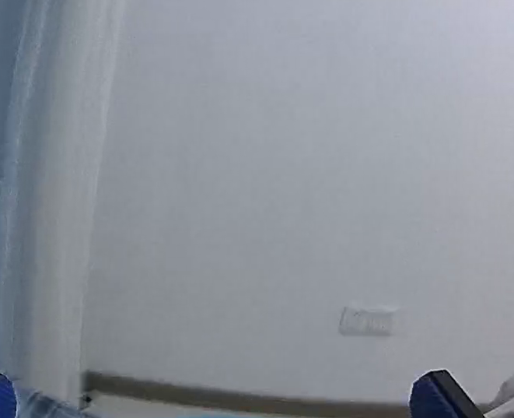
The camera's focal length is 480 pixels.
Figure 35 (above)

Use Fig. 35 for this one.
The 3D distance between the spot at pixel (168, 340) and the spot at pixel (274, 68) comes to 0.83 meters.
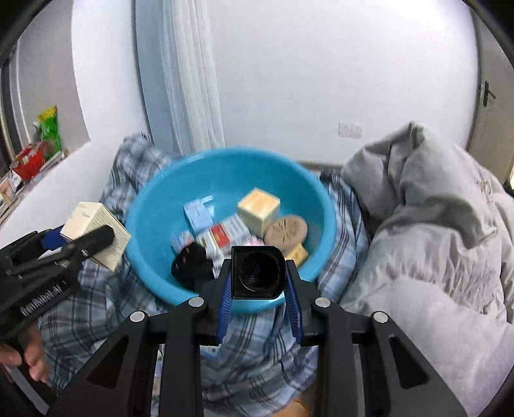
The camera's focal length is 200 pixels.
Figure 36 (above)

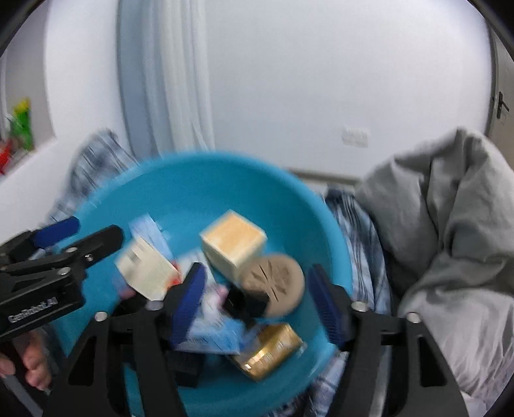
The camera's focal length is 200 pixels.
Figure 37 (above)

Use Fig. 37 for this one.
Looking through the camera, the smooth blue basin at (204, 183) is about 0.30 meters away.
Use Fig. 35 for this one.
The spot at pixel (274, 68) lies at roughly 1.25 meters from the camera.
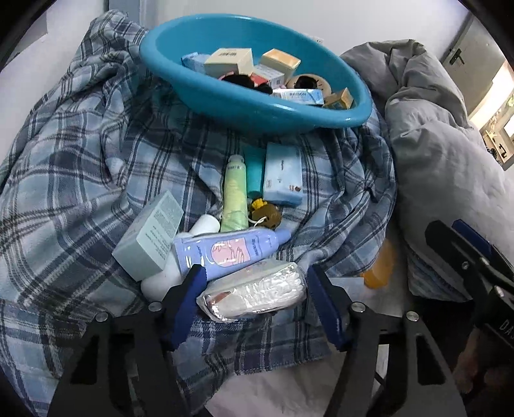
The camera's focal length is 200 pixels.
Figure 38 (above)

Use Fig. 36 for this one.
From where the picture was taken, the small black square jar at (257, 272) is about 0.12 meters away.
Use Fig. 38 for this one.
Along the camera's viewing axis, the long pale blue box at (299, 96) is 0.22 meters out.
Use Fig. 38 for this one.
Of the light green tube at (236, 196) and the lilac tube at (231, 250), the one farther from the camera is the light green tube.
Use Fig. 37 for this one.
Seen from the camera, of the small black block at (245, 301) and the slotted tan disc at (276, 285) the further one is the slotted tan disc.
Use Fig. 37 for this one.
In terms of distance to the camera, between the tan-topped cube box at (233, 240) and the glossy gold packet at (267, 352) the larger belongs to the tan-topped cube box.
